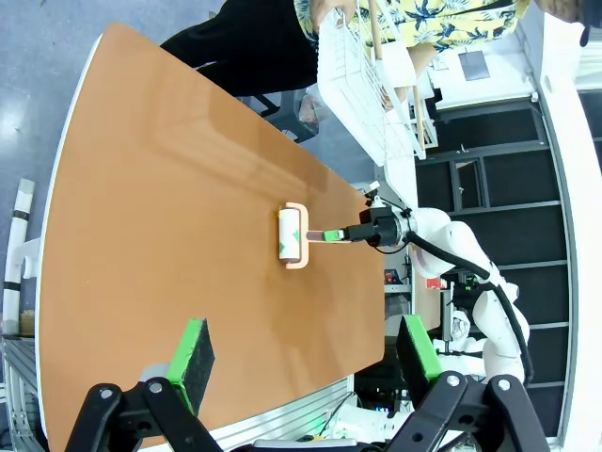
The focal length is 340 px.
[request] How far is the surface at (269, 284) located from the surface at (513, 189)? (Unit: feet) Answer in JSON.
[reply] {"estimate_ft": 13.9}
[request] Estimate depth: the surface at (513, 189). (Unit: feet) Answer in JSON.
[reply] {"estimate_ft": 12.4}
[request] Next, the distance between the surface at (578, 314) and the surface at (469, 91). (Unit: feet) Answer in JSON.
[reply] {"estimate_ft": 10.4}
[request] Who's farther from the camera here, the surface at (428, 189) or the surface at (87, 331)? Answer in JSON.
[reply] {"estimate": "surface at (428, 189)"}
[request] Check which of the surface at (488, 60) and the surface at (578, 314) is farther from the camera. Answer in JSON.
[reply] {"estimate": "surface at (488, 60)"}
